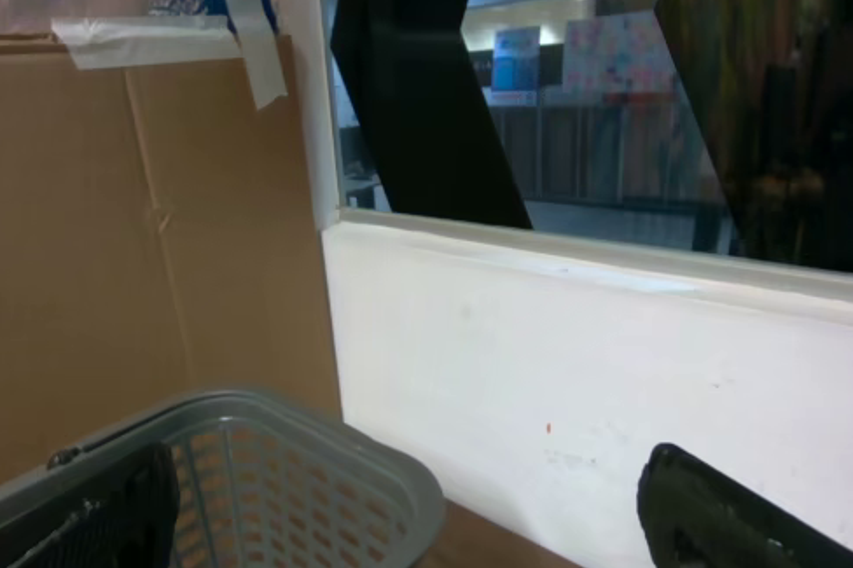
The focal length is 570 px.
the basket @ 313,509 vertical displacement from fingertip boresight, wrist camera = Down by 32 cm.
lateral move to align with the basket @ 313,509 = Left by 8 cm.
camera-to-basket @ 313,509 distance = 48 cm.
